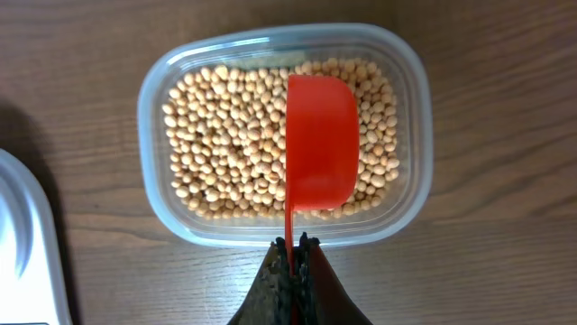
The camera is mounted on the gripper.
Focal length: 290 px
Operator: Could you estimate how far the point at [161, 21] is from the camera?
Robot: About 23.5 cm.
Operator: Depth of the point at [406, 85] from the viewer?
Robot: About 16.2 cm.
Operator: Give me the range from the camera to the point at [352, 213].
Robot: About 17.5 cm.
